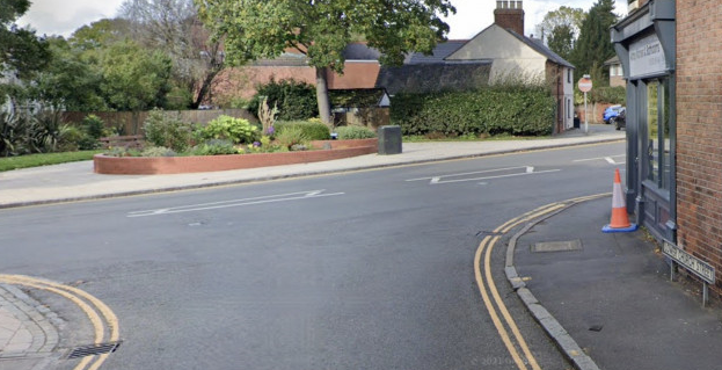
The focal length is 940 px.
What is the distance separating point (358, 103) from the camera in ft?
164

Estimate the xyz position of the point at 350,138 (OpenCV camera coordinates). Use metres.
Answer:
(-0.41, -1.82, 37.18)

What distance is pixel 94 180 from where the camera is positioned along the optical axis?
27.8 metres

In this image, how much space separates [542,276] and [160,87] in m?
41.9

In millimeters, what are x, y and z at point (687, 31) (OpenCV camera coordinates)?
(3950, -1846, 11492)

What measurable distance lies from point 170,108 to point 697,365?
46519 mm

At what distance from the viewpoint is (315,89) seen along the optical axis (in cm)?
5206

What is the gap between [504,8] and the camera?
55443 millimetres

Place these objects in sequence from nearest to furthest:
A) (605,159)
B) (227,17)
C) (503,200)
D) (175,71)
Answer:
1. (503,200)
2. (605,159)
3. (227,17)
4. (175,71)

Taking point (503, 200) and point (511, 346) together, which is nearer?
point (511, 346)

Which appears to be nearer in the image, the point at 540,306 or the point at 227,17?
the point at 540,306

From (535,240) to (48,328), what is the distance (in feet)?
26.4

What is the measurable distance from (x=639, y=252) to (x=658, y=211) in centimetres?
78

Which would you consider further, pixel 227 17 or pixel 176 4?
pixel 176 4

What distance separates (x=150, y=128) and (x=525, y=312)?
24204 millimetres

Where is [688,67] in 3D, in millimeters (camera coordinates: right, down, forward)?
(3969, -1414, 11489)

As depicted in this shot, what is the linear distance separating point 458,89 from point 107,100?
59.9 feet

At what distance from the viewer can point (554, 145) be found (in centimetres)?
3933

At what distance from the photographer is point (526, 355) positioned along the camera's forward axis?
9.20m

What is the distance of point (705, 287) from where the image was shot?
10400 mm

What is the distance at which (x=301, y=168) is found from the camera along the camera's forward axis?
30.1 m

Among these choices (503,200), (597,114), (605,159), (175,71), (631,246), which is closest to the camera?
(631,246)

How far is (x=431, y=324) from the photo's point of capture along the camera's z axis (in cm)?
1041
